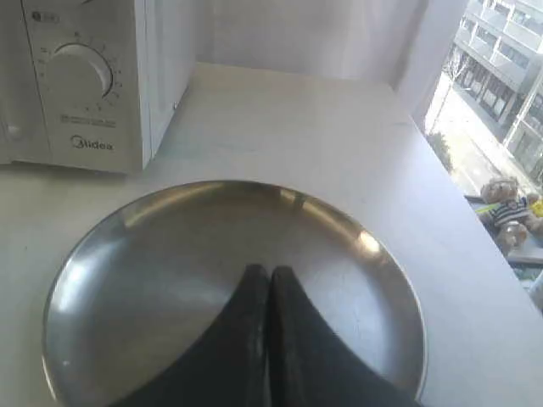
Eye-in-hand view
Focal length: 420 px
<question>One statement says the microwave at pixel (81, 80) is right of the image centre; another says it is left. Which should be accepted, the first or the second?</question>
<answer>the second</answer>
<question>Turning the photo upside down by flipping it top to bottom, on which side would the microwave at pixel (81, 80) appear, left or right?</question>
<answer>left</answer>
